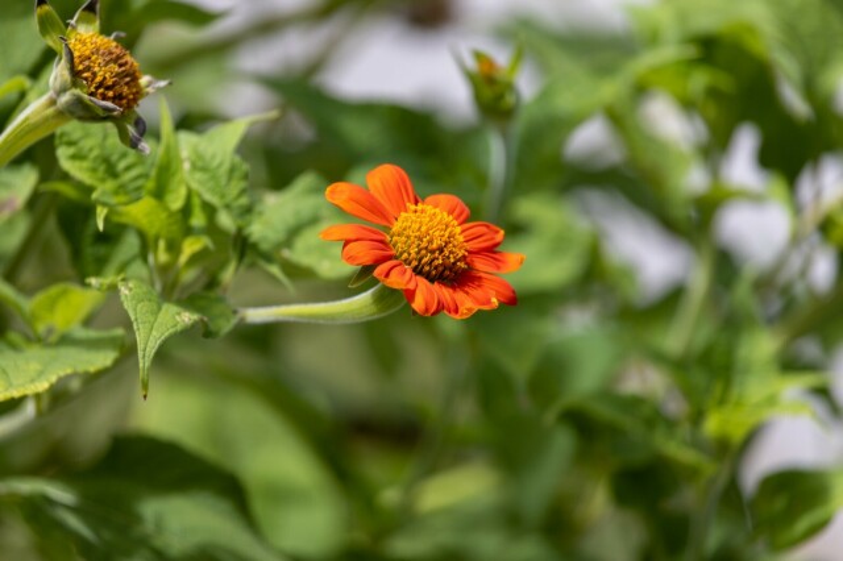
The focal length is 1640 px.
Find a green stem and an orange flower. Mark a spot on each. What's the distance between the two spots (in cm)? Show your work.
Green stem: pixel (329, 310), depth: about 44.9 cm
Orange flower: pixel (423, 245), depth: about 44.0 cm
Difference across the image: about 3.1 cm
Depth difference = 44.9 - 44.0 = 0.9 cm
Straight-line distance = sqrt(difference across the image^2 + depth difference^2) = sqrt(3.1^2 + 0.9^2) = 3.2 cm
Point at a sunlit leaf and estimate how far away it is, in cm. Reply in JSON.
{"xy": [152, 321], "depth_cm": 42.9}
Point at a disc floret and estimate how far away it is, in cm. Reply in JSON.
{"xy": [430, 242], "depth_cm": 44.1}
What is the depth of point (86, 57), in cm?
43.5
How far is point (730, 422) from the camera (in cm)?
58.5
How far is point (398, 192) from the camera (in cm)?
45.4
